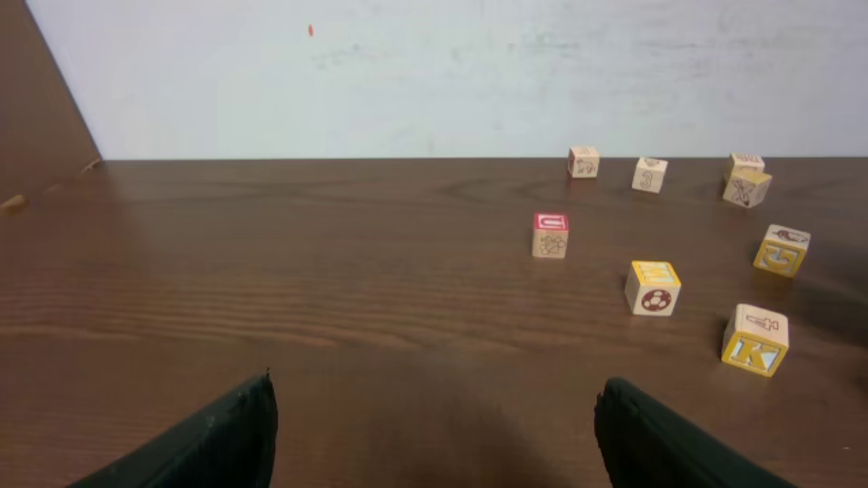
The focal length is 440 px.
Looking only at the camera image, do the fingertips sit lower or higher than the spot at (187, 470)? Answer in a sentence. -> In the camera image, the fingertips appear higher than the spot at (187, 470).
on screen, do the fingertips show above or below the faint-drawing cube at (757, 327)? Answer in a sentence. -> In the image, the fingertips are below the faint-drawing cube at (757, 327).
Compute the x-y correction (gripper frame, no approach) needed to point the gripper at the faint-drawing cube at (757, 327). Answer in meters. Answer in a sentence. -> To line the gripper up with the faint-drawing cube at (757, 327) in its own frame, it should move 0.207 meters to the right and 0.100 meters down.
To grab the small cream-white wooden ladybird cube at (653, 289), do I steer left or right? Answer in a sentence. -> The side of the gripper that the small cream-white wooden ladybird cube at (653, 289) is on is the right.
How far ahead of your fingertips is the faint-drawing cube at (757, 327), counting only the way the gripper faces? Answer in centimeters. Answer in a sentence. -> In the pointing direction, the distance still to close between the jaws and the faint-drawing cube at (757, 327) is 15.9 centimeters.
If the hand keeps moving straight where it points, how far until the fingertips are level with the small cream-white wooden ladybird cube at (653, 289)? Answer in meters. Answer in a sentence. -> Ignoring sideways offset, the small cream-white wooden ladybird cube at (653, 289) is ahead of the fingertips along the gripper's axis by 0.207 meters.
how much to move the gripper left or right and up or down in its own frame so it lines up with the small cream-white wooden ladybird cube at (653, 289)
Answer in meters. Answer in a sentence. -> To center the small cream-white wooden ladybird cube at (653, 289) on the tool axis, the gripper moves 0.160 meters to the right and 0.100 meters down.
